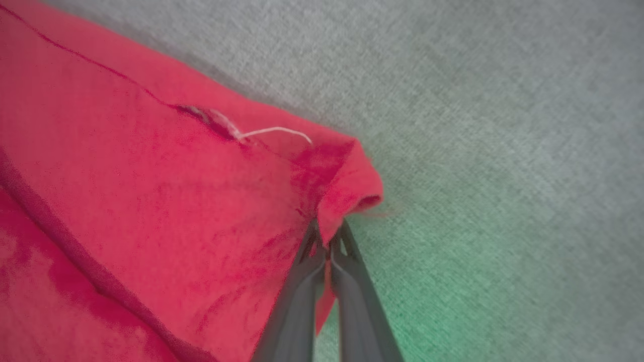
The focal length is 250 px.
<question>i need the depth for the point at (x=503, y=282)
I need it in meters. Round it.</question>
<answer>0.10</answer>
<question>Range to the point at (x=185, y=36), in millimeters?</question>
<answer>89</answer>
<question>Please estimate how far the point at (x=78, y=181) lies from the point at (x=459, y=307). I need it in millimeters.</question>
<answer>168</answer>
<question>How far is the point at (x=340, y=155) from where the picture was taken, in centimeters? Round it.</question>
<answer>9</answer>
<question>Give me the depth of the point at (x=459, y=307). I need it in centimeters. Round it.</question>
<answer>10</answer>
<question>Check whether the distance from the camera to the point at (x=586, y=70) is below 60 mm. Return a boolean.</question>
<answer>false</answer>
